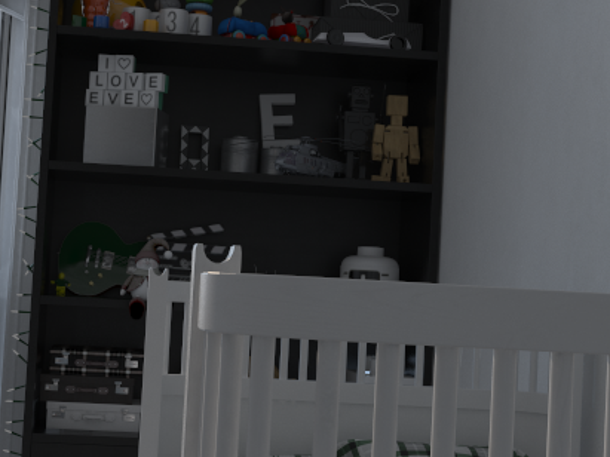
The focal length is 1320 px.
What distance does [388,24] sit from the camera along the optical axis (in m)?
3.18

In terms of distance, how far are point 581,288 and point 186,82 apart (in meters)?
1.47

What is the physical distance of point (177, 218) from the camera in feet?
10.8

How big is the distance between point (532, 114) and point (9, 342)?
1.49 metres

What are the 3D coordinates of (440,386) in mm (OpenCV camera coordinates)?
(69, 82, 685)

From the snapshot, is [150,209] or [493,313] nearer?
[493,313]

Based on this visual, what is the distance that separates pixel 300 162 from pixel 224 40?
1.09 feet

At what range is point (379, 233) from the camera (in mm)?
3347

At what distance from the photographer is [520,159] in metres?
2.46

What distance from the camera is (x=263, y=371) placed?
2.24ft

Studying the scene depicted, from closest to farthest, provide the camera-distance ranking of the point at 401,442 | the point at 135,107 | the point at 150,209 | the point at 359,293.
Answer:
the point at 359,293 → the point at 401,442 → the point at 135,107 → the point at 150,209

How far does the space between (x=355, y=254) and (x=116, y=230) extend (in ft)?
1.98

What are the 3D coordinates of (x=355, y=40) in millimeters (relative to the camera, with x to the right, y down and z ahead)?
(116, -436, 3057)

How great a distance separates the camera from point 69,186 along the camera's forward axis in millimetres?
3243

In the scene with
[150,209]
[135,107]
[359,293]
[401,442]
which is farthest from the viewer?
[150,209]

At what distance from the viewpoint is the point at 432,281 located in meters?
3.02

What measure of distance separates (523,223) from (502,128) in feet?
0.82

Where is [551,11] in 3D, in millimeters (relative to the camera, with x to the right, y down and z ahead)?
(431, -381, 2328)

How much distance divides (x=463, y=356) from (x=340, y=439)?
2.48 ft

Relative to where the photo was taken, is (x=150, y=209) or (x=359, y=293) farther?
(x=150, y=209)

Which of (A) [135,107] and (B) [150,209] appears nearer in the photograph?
(A) [135,107]

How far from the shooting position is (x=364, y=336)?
0.68m

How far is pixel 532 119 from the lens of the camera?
240cm
